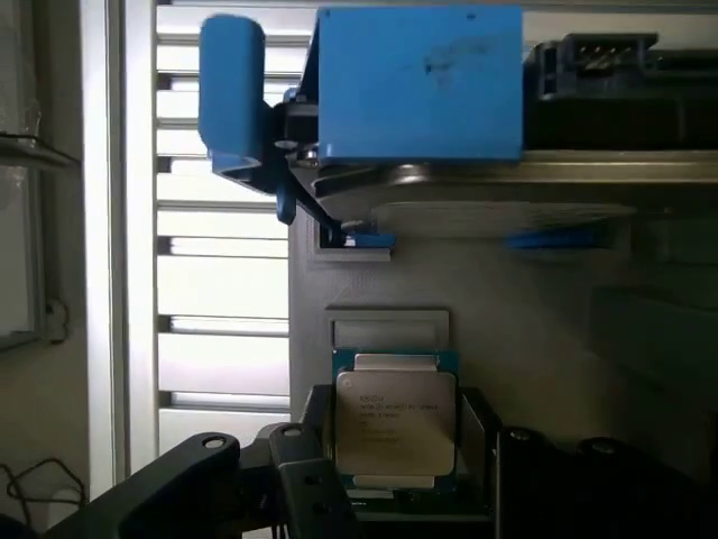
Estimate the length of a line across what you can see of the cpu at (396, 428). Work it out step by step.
True size ≈ 4.3 cm
Opposite edges: (396, 354), (396, 487)
Size in pixels = 487 − 354 = 133 px
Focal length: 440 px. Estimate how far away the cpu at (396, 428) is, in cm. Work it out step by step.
Depth = focal length × true size ÷ size in pixels = 440 × 4.3 ÷ 133 = 14.2 cm
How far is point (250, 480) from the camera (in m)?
0.10
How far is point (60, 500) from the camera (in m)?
1.11
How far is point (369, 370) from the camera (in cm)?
14.5
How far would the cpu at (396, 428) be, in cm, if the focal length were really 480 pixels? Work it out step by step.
Depth = focal length × true size ÷ size in pixels = 480 × 4.3 ÷ 133 = 15.5 cm
